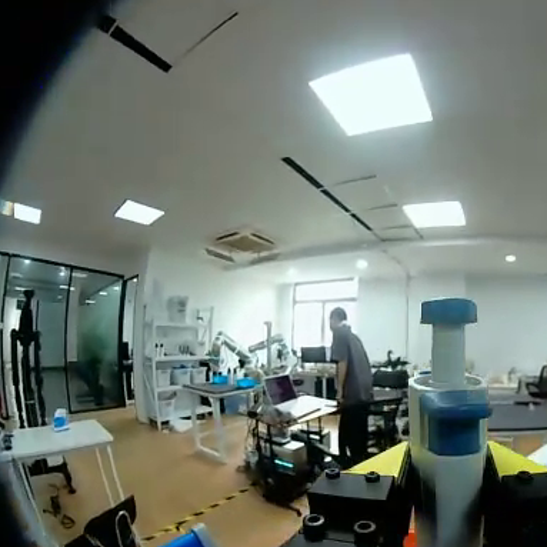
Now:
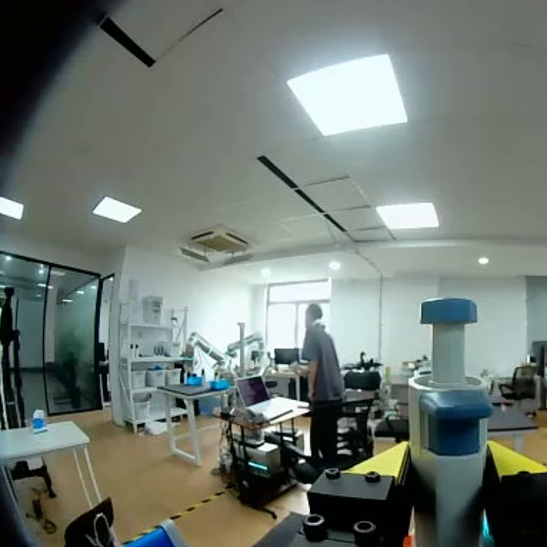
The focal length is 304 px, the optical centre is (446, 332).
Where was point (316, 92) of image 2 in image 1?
[339, 92]
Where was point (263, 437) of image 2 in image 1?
[289, 435]
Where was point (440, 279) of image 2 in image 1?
[467, 277]
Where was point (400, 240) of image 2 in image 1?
[427, 239]
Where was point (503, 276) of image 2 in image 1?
[530, 274]
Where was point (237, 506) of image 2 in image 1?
[262, 503]
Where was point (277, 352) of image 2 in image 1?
[304, 350]
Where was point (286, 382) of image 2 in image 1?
[312, 380]
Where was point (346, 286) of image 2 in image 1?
[373, 284]
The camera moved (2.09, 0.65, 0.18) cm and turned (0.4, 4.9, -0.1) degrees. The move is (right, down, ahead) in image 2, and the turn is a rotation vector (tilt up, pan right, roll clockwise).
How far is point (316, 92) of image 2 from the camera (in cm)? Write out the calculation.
Same point in image 1: (339, 92)
Lens distortion: too large to triangulate
Depth ≈ 114.8 cm
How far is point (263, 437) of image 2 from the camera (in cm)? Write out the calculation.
Same point in image 1: (289, 435)
Lens distortion: too large to triangulate
Depth ≈ 244.1 cm
